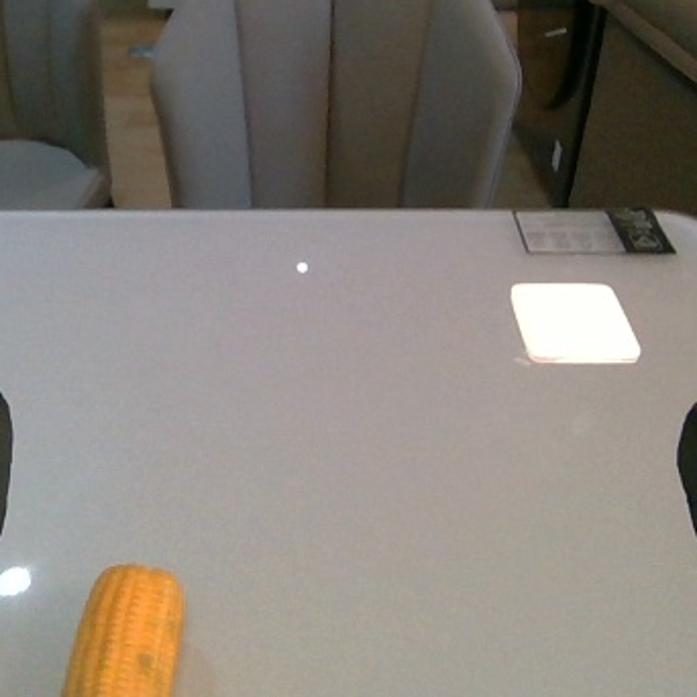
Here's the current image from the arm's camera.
fingertips → the corn:
0.335 metres
